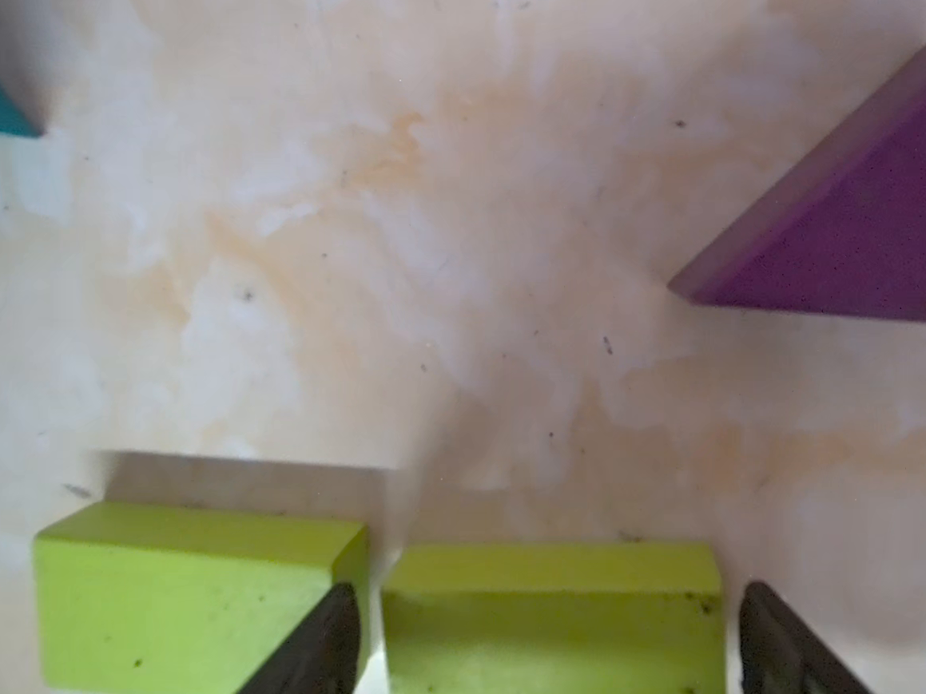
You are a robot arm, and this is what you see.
- fingertips to the lime brick at (560, 648) (cm): 0.3 right, 0.1 down, 0.3 back
